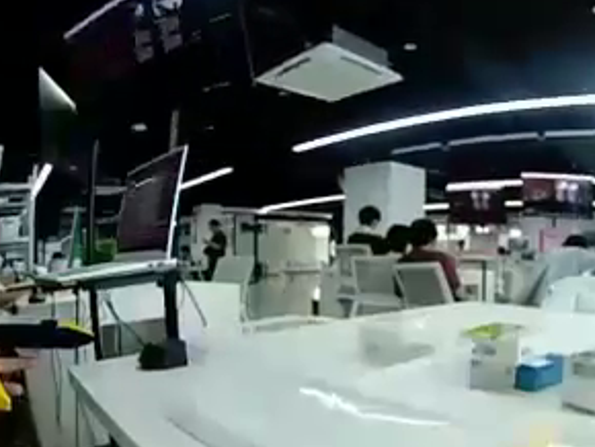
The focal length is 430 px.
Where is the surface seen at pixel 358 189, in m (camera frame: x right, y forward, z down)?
(0.720, 5.267, -0.418)

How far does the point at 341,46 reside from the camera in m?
3.378

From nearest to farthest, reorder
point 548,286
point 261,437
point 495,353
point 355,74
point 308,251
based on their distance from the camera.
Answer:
point 261,437 < point 495,353 < point 548,286 < point 355,74 < point 308,251

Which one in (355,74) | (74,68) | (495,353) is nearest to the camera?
(495,353)

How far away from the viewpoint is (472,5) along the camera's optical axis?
2790mm

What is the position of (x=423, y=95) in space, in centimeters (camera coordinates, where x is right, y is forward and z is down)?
(127.7, 443.9, -142.9)

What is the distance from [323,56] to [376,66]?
1.623ft

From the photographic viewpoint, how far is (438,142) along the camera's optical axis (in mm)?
5347

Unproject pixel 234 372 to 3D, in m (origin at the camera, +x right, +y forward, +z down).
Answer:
(-0.085, 0.540, 0.188)

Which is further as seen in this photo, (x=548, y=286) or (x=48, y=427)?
(x=48, y=427)

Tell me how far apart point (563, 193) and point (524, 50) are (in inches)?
51.97

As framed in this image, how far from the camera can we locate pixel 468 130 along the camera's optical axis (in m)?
5.122

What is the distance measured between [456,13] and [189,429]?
11.223ft

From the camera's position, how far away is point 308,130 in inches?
213.98

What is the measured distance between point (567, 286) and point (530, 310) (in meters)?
0.244

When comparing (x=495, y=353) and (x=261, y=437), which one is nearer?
(x=261, y=437)

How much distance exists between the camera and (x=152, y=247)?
3.086ft

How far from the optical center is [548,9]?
8.532 ft

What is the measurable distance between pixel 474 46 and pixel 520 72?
64.5 centimetres

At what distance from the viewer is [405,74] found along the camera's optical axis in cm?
406.7

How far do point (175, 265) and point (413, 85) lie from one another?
3951mm

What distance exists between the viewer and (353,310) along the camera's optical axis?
337.4 centimetres
